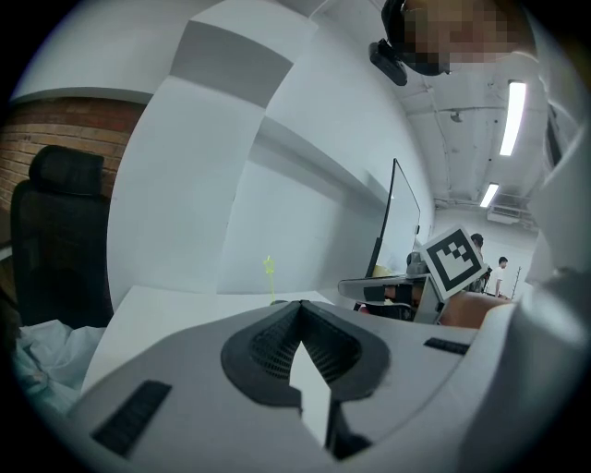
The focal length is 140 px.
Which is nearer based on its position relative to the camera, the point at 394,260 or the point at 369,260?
the point at 394,260

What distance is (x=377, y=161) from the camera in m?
0.926

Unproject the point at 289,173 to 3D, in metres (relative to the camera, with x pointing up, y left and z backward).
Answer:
(0.331, 0.040, -0.714)

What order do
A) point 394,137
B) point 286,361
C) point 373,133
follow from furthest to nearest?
point 394,137 > point 373,133 > point 286,361

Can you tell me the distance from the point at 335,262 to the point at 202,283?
0.901m

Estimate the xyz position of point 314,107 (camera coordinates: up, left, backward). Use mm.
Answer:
(642, -88, -557)

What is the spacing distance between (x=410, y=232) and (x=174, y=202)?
175.4cm

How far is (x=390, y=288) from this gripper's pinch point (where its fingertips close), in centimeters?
11.5

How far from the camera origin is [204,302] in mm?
377

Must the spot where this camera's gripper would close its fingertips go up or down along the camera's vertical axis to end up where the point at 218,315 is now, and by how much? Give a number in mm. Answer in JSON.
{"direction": "down", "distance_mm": 187}

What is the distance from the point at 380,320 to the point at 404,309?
0.412ft

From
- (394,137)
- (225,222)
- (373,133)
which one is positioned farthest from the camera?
(394,137)

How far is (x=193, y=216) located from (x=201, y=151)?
209 millimetres

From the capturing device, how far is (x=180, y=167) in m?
0.324

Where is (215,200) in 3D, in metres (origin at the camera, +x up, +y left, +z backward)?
(0.111, 0.260, -0.403)

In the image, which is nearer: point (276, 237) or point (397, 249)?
point (276, 237)

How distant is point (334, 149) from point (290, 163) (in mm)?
251

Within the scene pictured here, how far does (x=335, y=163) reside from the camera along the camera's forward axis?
708 millimetres

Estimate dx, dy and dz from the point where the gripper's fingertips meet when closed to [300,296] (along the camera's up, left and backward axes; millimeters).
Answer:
(-242, -9, -525)

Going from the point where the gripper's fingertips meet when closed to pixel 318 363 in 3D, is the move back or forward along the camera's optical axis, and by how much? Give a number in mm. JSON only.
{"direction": "back", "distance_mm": 28}

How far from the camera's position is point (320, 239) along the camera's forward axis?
36.33 inches

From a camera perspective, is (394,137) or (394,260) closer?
(394,260)

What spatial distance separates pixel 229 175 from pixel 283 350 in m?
0.480

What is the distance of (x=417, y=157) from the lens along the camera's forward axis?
1.678m

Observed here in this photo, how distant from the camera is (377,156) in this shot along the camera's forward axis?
0.923 metres

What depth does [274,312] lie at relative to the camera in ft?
0.288

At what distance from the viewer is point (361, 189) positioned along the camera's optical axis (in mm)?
953
